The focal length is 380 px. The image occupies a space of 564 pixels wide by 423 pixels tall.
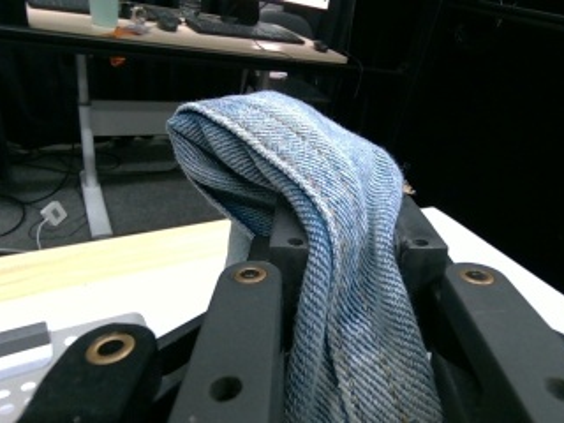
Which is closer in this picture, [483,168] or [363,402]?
[363,402]

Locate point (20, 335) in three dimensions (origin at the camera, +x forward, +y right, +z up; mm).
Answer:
(268, -173, -83)

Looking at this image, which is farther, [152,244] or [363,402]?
[152,244]

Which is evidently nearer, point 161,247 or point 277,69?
point 161,247

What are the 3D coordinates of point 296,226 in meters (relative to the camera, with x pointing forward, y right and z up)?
(0.088, 0.004, -0.003)

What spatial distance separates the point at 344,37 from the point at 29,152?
159.8 cm

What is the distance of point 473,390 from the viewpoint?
63 mm

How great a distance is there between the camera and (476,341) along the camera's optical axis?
0.193ft

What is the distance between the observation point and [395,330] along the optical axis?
0.078 meters

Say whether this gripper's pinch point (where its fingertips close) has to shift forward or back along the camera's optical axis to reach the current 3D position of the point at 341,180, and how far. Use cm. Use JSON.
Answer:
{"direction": "back", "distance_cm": 1.9}

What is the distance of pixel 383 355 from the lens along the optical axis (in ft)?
0.254

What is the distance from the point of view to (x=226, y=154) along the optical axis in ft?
0.328

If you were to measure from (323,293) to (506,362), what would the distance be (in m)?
0.035

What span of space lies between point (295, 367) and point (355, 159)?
5.3 centimetres

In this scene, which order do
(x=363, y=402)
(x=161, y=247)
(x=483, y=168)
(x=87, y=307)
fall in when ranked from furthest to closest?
(x=483, y=168), (x=161, y=247), (x=87, y=307), (x=363, y=402)

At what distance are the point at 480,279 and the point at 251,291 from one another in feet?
0.147

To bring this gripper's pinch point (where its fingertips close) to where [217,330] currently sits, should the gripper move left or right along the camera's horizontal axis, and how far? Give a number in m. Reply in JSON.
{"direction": "left", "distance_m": 0.029}

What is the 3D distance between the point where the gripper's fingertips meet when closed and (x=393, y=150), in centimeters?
147.4

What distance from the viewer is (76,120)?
1.958m

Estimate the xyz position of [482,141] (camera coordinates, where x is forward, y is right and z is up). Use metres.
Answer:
(1.205, 0.659, 0.230)

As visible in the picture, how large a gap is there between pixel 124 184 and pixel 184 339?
6.252ft

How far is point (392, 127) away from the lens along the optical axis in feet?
4.818

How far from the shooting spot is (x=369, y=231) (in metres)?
0.088

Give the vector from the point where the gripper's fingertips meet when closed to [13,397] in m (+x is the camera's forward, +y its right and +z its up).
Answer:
(0.167, -0.203, -0.126)

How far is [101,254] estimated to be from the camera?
1.607ft

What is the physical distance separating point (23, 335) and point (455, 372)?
29.0cm

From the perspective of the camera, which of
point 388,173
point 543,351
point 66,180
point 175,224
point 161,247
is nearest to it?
point 543,351
